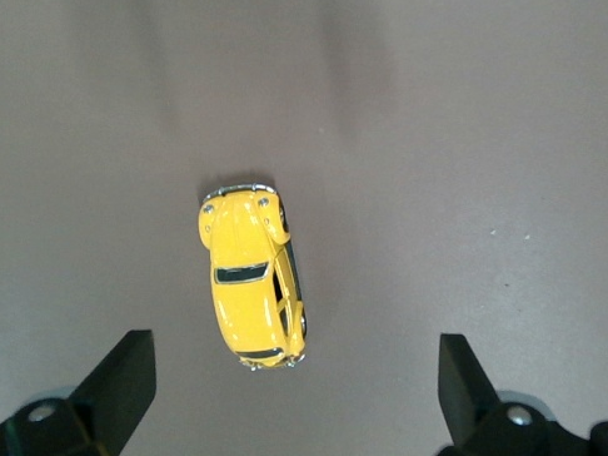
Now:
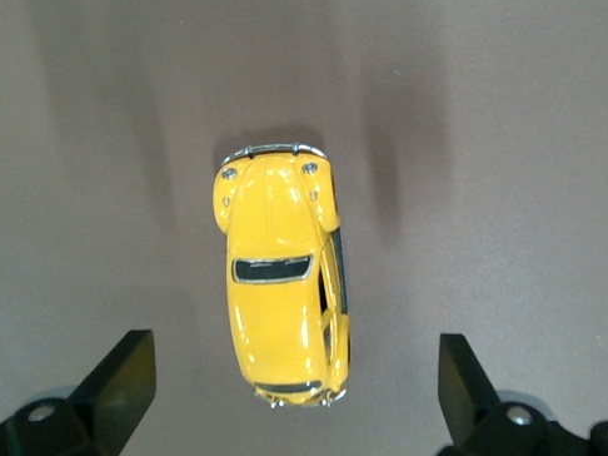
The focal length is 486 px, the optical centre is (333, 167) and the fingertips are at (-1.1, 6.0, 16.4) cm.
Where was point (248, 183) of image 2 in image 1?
[222, 214]
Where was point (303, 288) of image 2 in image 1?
[263, 285]
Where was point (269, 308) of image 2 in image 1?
[242, 300]
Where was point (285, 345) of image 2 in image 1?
[256, 325]
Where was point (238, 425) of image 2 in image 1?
[230, 385]
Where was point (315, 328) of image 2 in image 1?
[273, 312]
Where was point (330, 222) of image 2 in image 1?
[281, 238]
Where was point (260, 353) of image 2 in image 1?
[240, 333]
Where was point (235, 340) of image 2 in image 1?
[220, 324]
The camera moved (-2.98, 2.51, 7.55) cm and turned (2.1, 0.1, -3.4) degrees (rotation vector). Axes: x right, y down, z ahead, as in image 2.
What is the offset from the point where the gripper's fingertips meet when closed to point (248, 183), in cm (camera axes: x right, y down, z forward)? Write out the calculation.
Match in image 1: (222, 214)
Lens distortion: small
With the camera's turn undone = (222, 214) rotated by (-2.1, -0.1, 3.4) degrees = (218, 225)
Shift in y = 225 - 183 = 42 px
Pixels from centre = 225 - 167 = 58 px
Depth = (focal length × move down - pixels from centre × move ahead) / shift = (486 × 2.51 - 58 × 7.55) / 42 = (1219.86 - 437.9) / 42 = 781.96 / 42 = 18.6 cm
Right of the camera = (x - centre x) × depth / focal length = (248 - 333) × 18.6 / 486 = -3.3 cm
Down from the camera = (y - centre y) × depth / focal length = (183 - 167) × 18.6 / 486 = 0.6 cm
From the fingertips = (right, down, depth) - fingertips = (-3.3, 0.6, 18.6) - (-1.1, 6.0, 16.4) = (-2.2, -5.4, 2.2) cm
Would closing now pinch that exact spot? no
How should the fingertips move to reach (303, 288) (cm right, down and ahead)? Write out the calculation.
Match in image 1: (263, 285)
Lens distortion: small
With the camera's turn undone = (263, 285) rotated by (-2.1, -0.1, 3.4) degrees = (254, 300)
Shift in x = 254 - 303 = -49 px
Pixels from centre = 254 - 333 = -79 px
Depth = (focal length × move right - pixels from centre × move ahead) / shift = (486 × (-2.98) - (-79) × 7.55) / (-49) = (-1448.28 - (-596.45)) / (-49) = -851.83 / (-49) = 17.4 cm
Right of the camera = (x - centre x) × depth / focal length = (303 - 333) × 17.4 / 486 = -1.1 cm
Down from the camera = (y - centre y) × depth / focal length = (288 - 167) × 17.4 / 486 = 4.3 cm
From the fingertips = (right, down, depth) - fingertips = (-1.1, 4.3, 17.4) - (-1.1, 6.0, 16.4) = (0.0, -1.7, 1.0) cm
Would closing now pinch that exact spot? maybe
